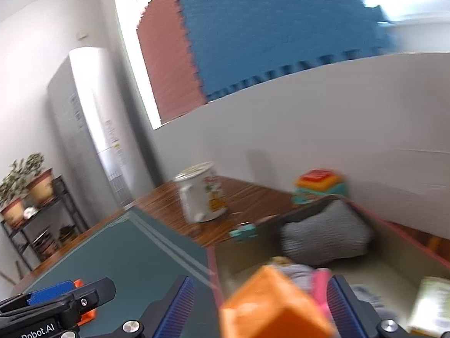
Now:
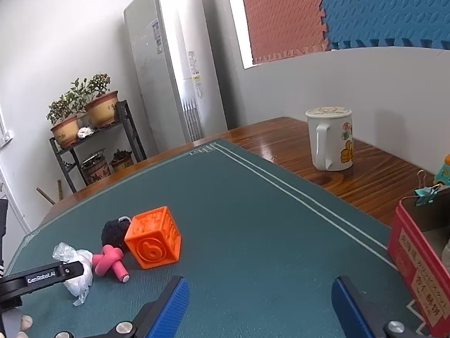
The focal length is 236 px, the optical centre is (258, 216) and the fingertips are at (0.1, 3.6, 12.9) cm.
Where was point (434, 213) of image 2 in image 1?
[263, 245]
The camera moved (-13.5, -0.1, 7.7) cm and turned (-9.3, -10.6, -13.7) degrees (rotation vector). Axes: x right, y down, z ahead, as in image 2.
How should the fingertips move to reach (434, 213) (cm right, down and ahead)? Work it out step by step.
Same point in image 1: (263, 245)
Lens distortion: too large to triangulate
Depth: about 20.5 cm
Right of the camera: about 19.2 cm
Down from the camera: about -0.3 cm
Offset = (right, down, depth) - fingertips = (19.2, -0.3, 20.5) - (0.1, 3.6, 12.9) = (19.1, -3.9, 7.6) cm
Would closing now pinch that exact spot? no
